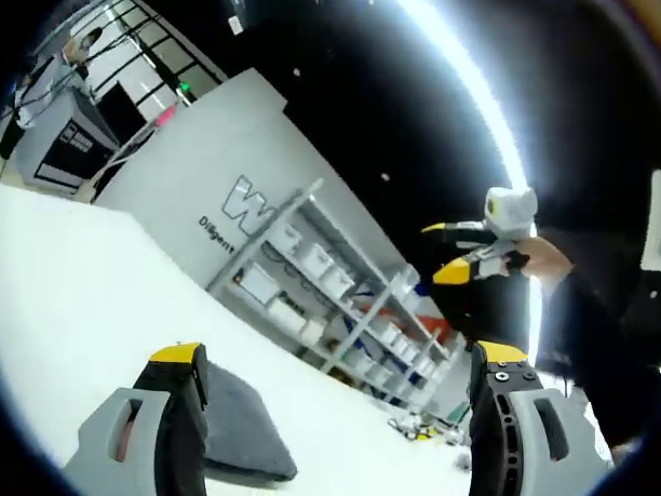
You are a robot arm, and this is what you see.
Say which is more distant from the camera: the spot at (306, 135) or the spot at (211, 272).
the spot at (306, 135)

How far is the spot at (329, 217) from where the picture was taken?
230 centimetres

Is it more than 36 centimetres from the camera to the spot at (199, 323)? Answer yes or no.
yes

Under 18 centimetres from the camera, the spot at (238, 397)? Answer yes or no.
no

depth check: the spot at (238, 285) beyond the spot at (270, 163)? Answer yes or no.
no

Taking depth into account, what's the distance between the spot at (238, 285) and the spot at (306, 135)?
206 centimetres

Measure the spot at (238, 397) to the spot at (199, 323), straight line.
34 centimetres

